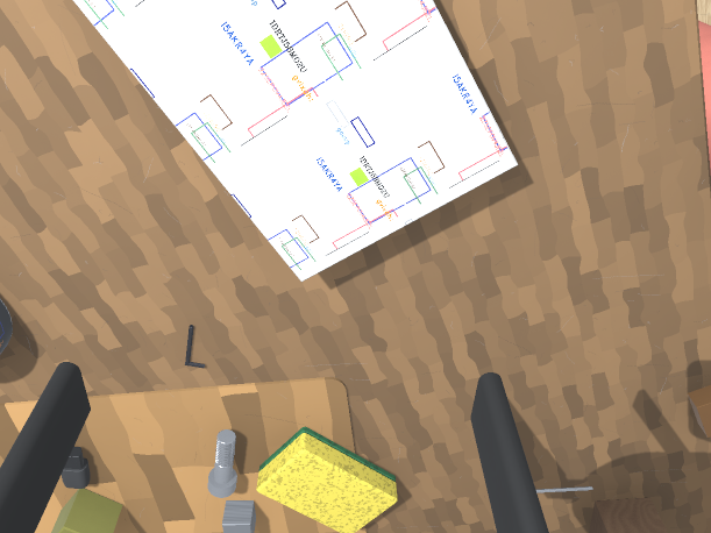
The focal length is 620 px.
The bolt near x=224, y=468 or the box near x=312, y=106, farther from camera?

I'd go with the bolt.

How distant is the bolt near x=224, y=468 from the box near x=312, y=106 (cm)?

My estimate is 32.7 centimetres.

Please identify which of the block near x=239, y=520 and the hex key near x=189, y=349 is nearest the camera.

The hex key.

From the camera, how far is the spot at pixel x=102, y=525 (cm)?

The camera is 54.5 centimetres from the spot at pixel x=102, y=525.

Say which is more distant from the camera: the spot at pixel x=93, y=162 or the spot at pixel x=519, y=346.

The spot at pixel x=519, y=346 lies farther out.

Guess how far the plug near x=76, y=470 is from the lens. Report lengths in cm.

Somewhere near 52.4 centimetres.

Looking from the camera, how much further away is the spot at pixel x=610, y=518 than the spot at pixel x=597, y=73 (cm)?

It's 19.9 centimetres farther away.

